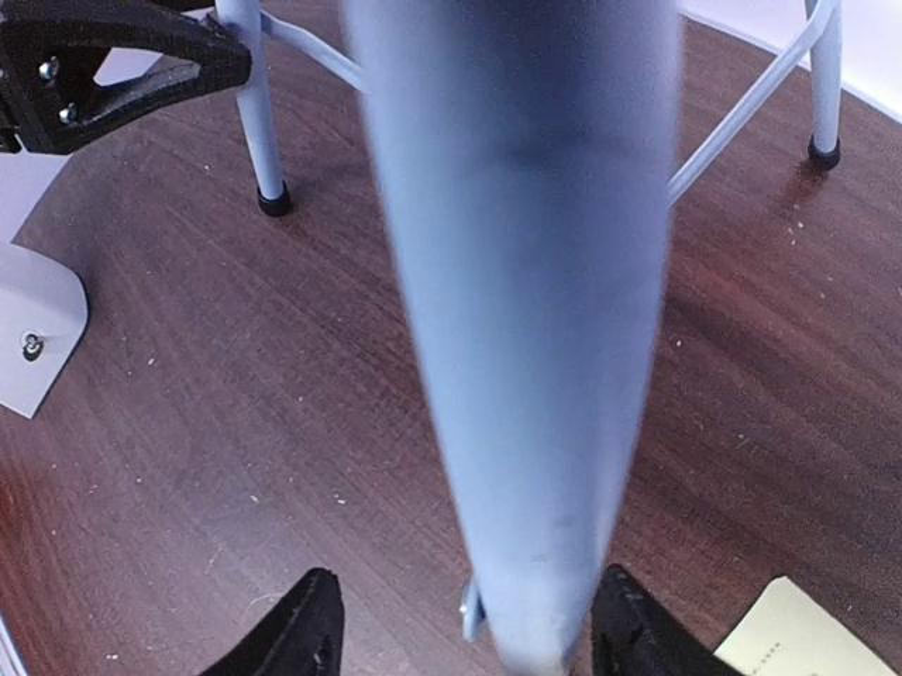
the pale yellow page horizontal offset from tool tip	13.6 cm to the right
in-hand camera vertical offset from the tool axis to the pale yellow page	8.5 cm down
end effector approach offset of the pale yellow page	1.4 cm
